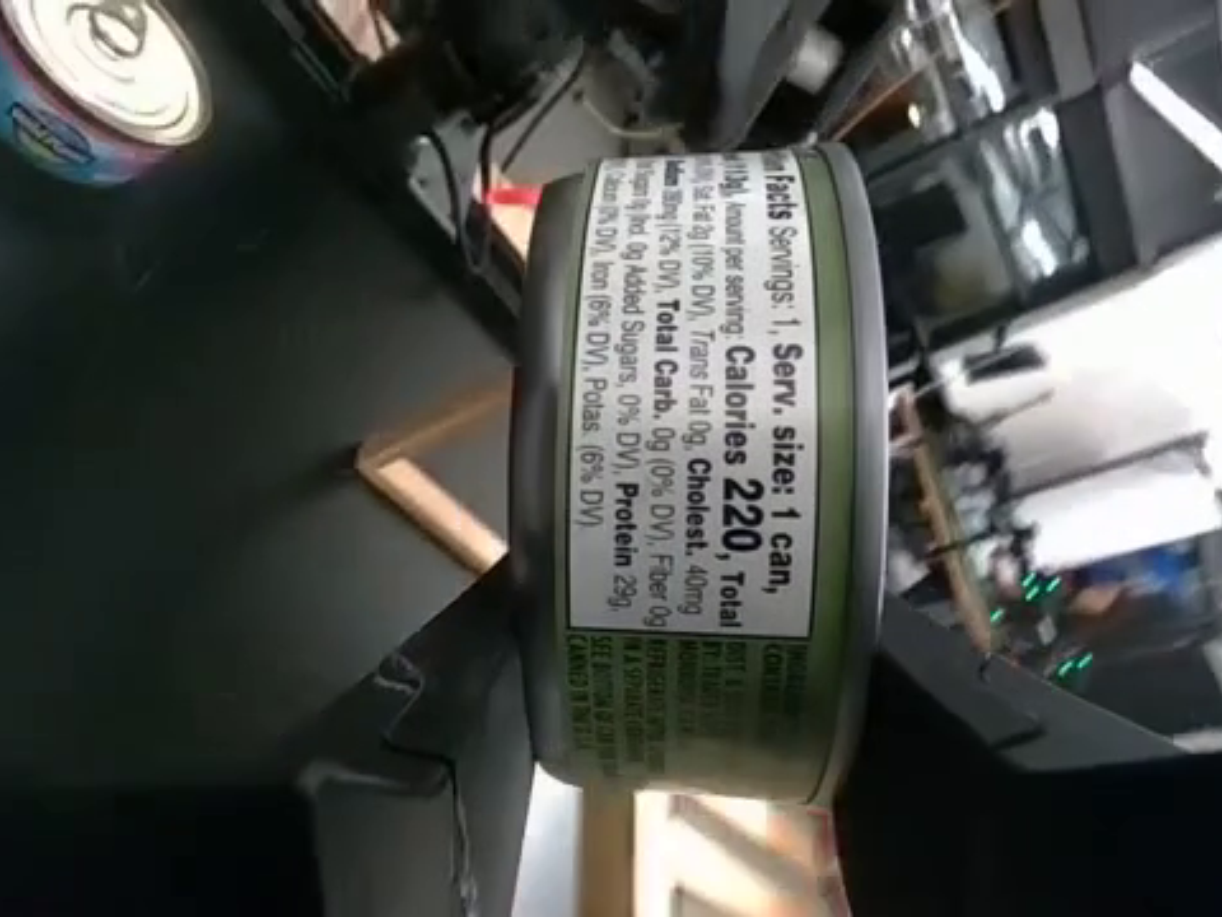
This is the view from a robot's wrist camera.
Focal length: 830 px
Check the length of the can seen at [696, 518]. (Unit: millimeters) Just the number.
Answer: 66
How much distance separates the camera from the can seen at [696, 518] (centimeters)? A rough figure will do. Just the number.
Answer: 7
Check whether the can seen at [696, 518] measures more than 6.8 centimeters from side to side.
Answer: No
